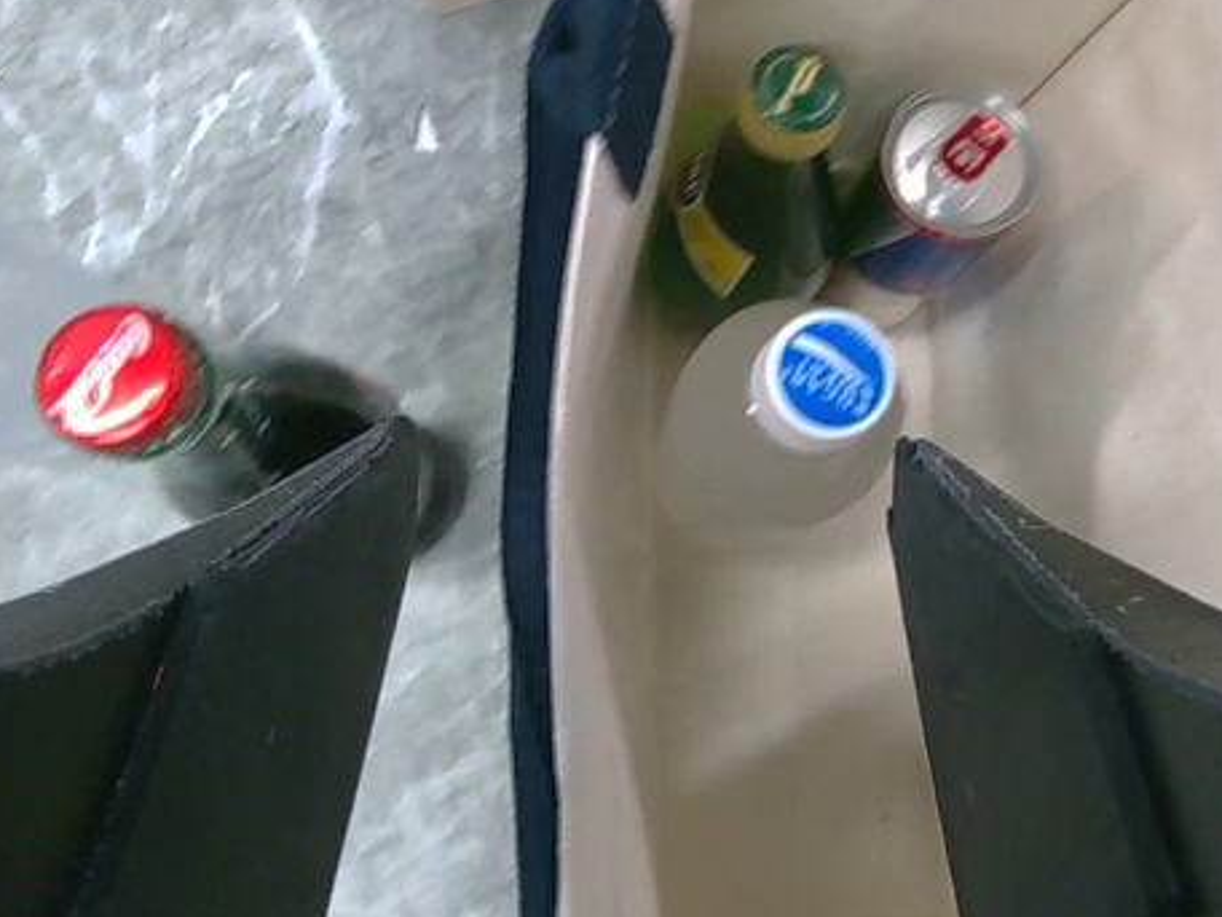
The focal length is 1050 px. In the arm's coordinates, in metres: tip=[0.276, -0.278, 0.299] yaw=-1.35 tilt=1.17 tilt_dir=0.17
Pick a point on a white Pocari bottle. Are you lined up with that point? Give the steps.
White Pocari bottle: at (786, 403)
Spot straight below the gripper: (600, 570)
Offset right in the picture ≈ 0.033 m
Offset up in the picture ≈ 0.024 m
Picture right, in the arm's axes = (cos(yaw), sin(yaw)) = (cos(-1.35), sin(-1.35)) = (0.219, -0.976)
Picture up, in the arm's axes = (-sin(yaw), cos(yaw)) = (0.976, 0.219)
Move = offset right × picture right + offset up × picture up = 0.033 × (0.219, -0.976) + 0.024 × (0.976, 0.219) = (0.031, -0.027) m
Target = tip + move = (0.276, -0.278) + (0.031, -0.027) = (0.307, -0.305) m
Distance to move = √(0.031² + (-0.027)²) = 0.041 m
Lined up (within 0.02 m)? 0.041 ≥ 0.02, so no
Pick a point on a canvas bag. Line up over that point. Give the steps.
Canvas bag: at (1201, 363)
Spot straight below the gripper: (600, 570)
Offset right in the picture ≈ 0.145 m
Offset up in the picture ≈ 0.043 m
Picture right, in the arm's axes = (cos(yaw), sin(yaw)) = (cos(-1.35), sin(-1.35)) = (0.219, -0.976)
Picture up, in the arm's axes = (-sin(yaw), cos(yaw)) = (0.976, 0.219)
Move = offset right × picture right + offset up × picture up = 0.145 × (0.219, -0.976) + 0.043 × (0.976, 0.219) = (0.074, -0.132) m
Target = tip + move = (0.276, -0.278) + (0.074, -0.132) = (0.350, -0.410) m
Distance to move = √(0.074² + (-0.132)²) = 0.151 m
Lined up before the move (within 0.02 m)? 0.151 ≥ 0.02, so no
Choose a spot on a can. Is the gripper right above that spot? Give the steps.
Can: at (952, 183)
Spot straight below the gripper: (600, 570)
Offset right in the picture ≈ 0.101 m
Offset up in the picture ≈ 0.113 m
Picture right, in the arm's axes = (cos(yaw), sin(yaw)) = (cos(-1.35), sin(-1.35)) = (0.219, -0.976)
Picture up, in the arm's axes = (-sin(yaw), cos(yaw)) = (0.976, 0.219)
Move = offset right × picture right + offset up × picture up = 0.101 × (0.219, -0.976) + 0.113 × (0.976, 0.219) = (0.132, -0.074) m
Target = tip + move = (0.276, -0.278) + (0.132, -0.074) = (0.408, -0.352) m
Distance to move = √(0.132² + (-0.074)²) = 0.151 m
Lined up (within 0.02 m)? 0.151 ≥ 0.02, so no
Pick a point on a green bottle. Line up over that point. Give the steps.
Green bottle: at (743, 231)
Spot straight below the gripper: (600, 570)
Offset right in the picture ≈ 0.036 m
Offset up in the picture ≈ 0.096 m
Picture right, in the arm's axes = (cos(yaw), sin(yaw)) = (cos(-1.35), sin(-1.35)) = (0.219, -0.976)
Picture up, in the arm's axes = (-sin(yaw), cos(yaw)) = (0.976, 0.219)
Move = offset right × picture right + offset up × picture up = 0.036 × (0.219, -0.976) + 0.096 × (0.976, 0.219) = (0.102, -0.014) m
Target = tip + move = (0.276, -0.278) + (0.102, -0.014) = (0.378, -0.292) m
Distance to move = √(0.102² + (-0.014)²) = 0.103 m
Lined up before the move (within 0.02 m)? 0.103 ≥ 0.02, so no
